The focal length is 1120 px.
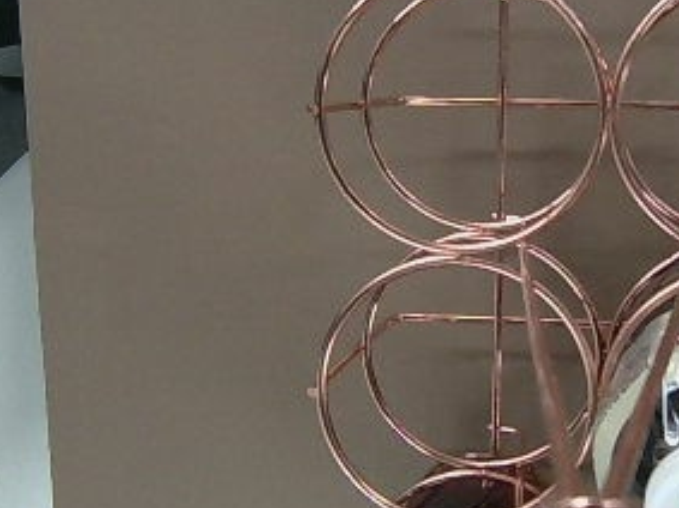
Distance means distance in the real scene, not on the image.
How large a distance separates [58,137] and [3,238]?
0.455ft

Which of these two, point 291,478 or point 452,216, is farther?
point 291,478

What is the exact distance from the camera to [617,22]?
456 mm

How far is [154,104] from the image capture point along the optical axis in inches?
19.92

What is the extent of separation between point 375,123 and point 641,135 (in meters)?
0.11

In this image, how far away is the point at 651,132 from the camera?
0.46m

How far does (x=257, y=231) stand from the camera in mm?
502

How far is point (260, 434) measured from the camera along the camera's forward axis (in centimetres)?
51.3

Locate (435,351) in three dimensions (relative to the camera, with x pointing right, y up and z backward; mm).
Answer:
(42, -43, -489)

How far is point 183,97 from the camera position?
19.78 inches

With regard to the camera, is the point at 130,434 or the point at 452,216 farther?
the point at 130,434

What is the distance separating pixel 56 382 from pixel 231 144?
0.452ft

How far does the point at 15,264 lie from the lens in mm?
636

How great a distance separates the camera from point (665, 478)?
0.832 ft

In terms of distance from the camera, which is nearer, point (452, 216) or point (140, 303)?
point (452, 216)

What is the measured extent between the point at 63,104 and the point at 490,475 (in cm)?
25.2

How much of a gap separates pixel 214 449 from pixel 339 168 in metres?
0.14

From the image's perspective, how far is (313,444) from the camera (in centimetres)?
50.7

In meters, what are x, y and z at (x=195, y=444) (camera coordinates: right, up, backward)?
(-0.064, -0.086, -0.520)

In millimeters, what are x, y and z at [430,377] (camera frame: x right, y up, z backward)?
(40, -55, -492)

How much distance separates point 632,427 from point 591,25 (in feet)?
0.81
